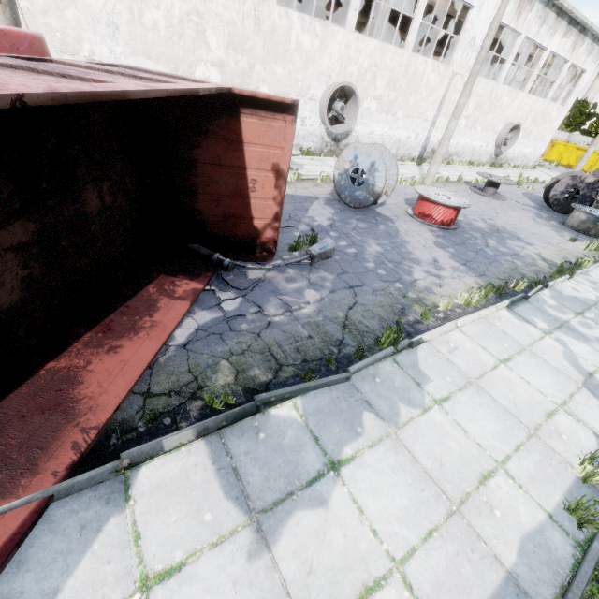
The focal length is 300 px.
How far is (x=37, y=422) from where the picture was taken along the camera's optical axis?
3156 millimetres

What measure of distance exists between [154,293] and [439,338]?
526 centimetres

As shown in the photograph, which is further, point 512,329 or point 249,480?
point 512,329

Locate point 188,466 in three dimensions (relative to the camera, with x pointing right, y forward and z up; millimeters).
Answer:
(-1188, 3207, -1789)

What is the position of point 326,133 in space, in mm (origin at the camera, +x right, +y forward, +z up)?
(1436, 16125, 8944)

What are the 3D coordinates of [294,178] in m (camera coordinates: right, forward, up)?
(-0.21, 12.05, 4.88)

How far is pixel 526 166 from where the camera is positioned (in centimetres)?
2858

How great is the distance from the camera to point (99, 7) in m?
9.42

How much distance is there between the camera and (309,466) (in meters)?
3.44

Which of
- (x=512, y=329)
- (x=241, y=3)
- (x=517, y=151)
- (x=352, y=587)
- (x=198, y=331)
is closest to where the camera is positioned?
(x=352, y=587)

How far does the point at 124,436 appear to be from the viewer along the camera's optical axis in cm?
333

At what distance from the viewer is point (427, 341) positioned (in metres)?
5.56

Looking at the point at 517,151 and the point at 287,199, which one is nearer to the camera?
the point at 287,199

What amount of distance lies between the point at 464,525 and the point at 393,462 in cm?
89

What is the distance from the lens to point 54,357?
3.79 metres

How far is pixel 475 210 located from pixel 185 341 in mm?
14357

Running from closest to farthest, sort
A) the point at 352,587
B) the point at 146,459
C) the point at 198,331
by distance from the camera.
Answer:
the point at 352,587 < the point at 146,459 < the point at 198,331

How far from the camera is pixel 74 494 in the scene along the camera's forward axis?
2793mm

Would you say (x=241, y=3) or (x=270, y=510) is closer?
(x=270, y=510)

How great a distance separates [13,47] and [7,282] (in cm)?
400

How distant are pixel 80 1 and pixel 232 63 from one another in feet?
16.3

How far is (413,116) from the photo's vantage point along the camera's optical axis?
60.8 feet

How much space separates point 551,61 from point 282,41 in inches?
1150
